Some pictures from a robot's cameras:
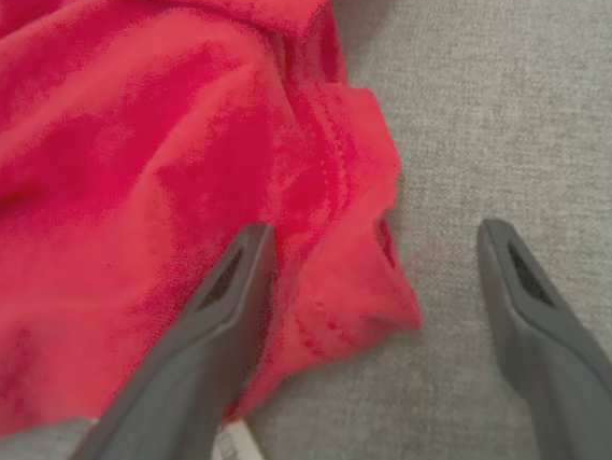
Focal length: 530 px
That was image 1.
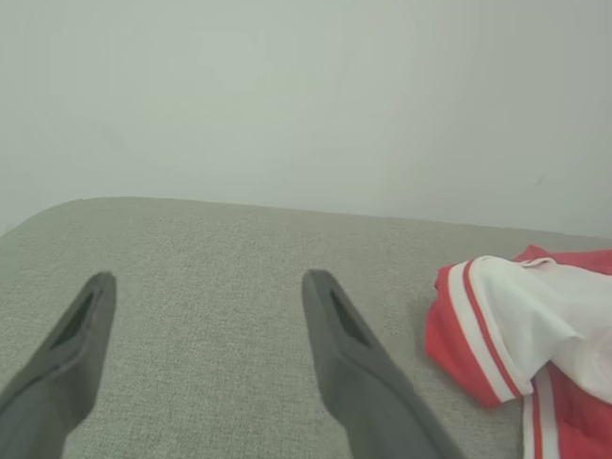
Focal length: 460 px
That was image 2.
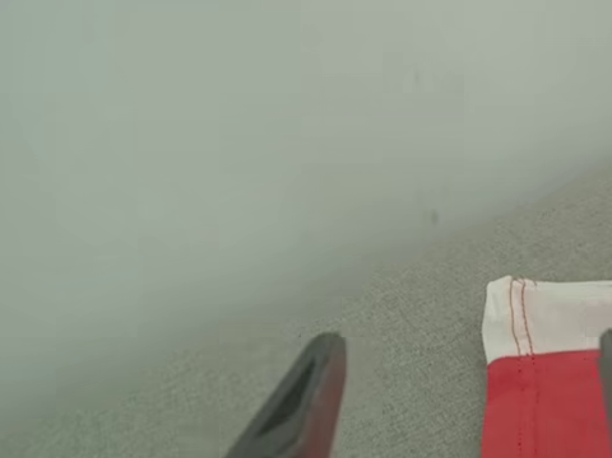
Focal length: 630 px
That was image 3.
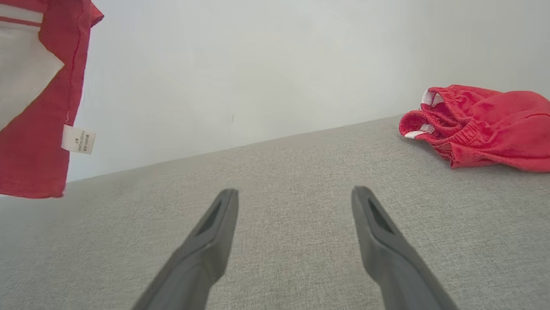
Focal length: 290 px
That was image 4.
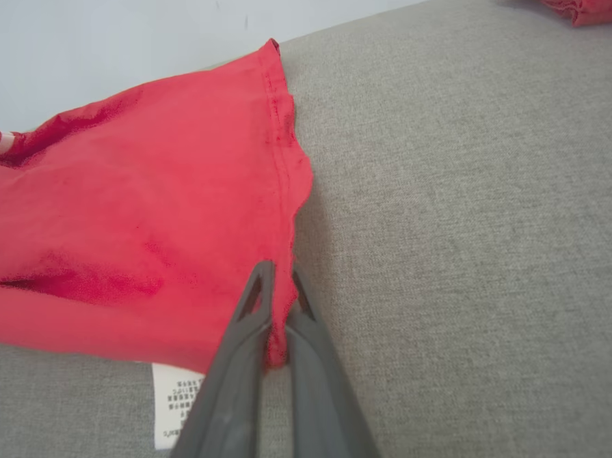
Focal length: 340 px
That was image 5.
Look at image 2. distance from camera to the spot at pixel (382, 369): 8.2 cm.
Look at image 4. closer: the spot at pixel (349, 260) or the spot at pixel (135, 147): The spot at pixel (349, 260).
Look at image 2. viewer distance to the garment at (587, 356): 26.1 cm.
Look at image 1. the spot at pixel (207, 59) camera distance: 12.5 cm.
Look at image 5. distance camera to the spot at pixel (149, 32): 55.0 cm.
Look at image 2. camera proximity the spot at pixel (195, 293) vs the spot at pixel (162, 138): The spot at pixel (195, 293).
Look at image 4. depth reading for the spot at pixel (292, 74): 57.3 cm.
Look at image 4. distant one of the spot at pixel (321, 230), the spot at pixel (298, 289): The spot at pixel (321, 230).
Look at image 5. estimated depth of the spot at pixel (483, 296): 12.8 cm.
